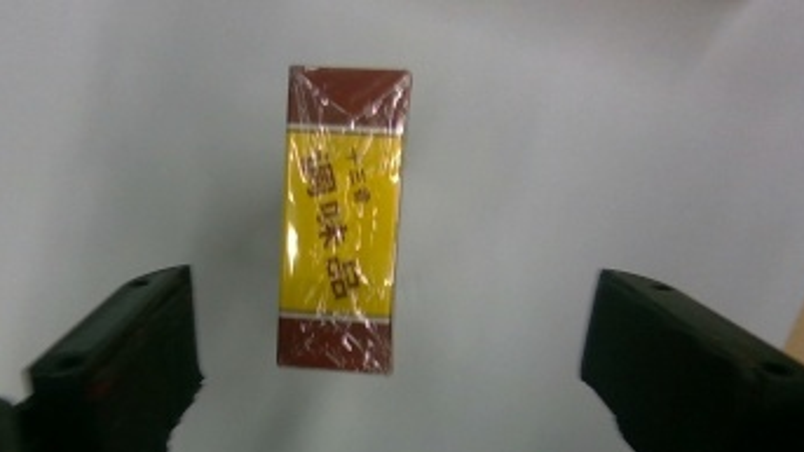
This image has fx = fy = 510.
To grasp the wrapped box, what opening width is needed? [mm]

Approximately 22 millimetres

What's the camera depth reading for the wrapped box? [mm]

Approximately 97 millimetres

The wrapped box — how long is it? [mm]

Approximately 57 millimetres

